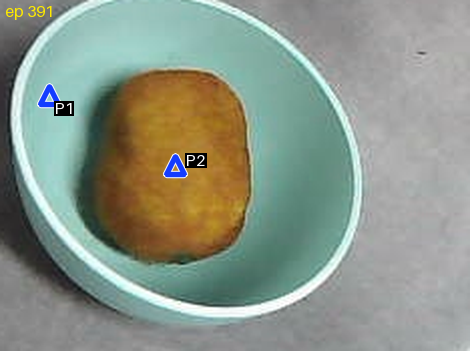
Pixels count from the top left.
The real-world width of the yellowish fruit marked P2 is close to 0.054 m.
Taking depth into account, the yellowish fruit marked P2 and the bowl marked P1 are 0.049 m apart.
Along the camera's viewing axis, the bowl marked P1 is 0.306 m out.
